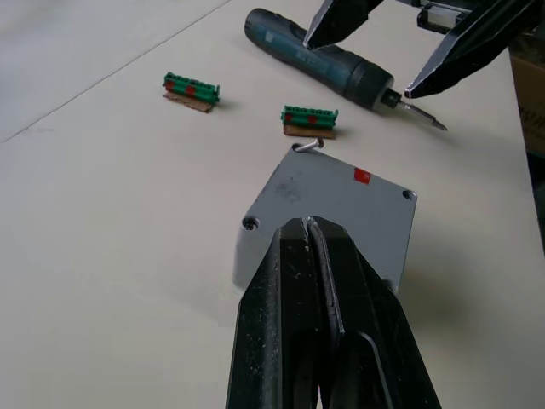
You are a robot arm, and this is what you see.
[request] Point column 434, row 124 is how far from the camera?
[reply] Approx. 332 mm.
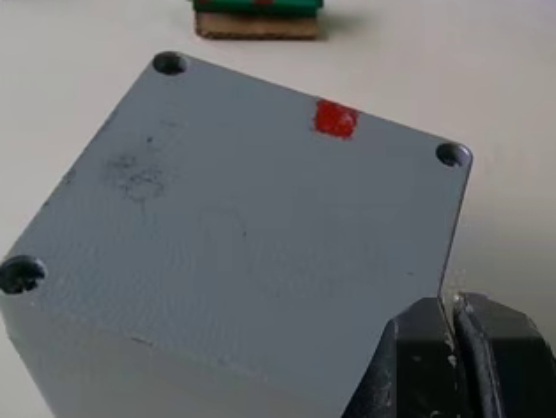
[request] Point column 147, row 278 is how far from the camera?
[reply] Approx. 129 mm.
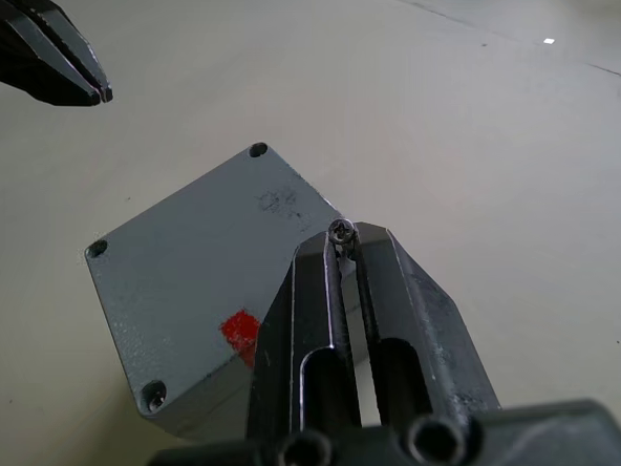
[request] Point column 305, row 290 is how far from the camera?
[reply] Approx. 88 mm.
